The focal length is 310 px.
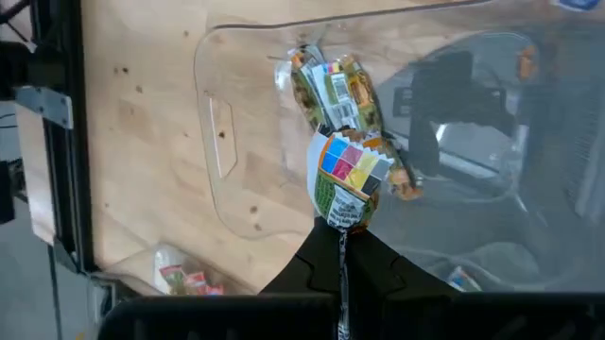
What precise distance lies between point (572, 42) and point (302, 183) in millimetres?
257

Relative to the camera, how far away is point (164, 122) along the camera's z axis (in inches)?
15.80

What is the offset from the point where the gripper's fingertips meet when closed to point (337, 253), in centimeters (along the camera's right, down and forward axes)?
(-0.2, 0.1, -3.2)

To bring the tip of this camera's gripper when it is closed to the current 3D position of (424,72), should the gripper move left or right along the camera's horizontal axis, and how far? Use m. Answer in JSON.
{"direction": "right", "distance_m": 0.093}

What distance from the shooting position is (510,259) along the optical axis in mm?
278

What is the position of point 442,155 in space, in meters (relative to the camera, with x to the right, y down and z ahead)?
(0.124, -0.016, 0.275)

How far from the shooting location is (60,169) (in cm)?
50.6

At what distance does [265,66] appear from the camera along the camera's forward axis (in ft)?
1.054

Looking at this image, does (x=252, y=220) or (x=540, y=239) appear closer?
(x=540, y=239)

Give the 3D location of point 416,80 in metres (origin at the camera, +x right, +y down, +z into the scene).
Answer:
(0.097, -0.081, 0.266)

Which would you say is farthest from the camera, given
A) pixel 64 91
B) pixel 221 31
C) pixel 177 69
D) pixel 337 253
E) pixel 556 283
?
pixel 64 91

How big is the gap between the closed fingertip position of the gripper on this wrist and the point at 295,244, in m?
0.275

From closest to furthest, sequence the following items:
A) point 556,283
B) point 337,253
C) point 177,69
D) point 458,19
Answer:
point 337,253
point 458,19
point 556,283
point 177,69

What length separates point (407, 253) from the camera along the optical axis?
31.8 cm

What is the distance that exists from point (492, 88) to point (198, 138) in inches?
12.56

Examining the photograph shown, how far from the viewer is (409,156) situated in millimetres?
287

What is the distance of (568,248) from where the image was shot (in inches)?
10.13

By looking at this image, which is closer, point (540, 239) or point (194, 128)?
point (540, 239)

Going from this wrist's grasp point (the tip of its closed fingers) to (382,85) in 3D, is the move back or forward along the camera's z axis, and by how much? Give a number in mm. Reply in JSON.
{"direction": "forward", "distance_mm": 169}

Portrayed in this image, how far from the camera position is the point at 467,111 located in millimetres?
257

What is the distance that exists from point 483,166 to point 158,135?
0.387 meters

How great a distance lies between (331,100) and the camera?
27.8 centimetres

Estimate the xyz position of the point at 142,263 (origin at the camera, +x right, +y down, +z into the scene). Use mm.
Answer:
(-277, 152, 517)

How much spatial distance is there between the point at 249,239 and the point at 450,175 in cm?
25.6

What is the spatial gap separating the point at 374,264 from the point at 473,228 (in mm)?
257

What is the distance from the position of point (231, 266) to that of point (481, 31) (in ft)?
1.298
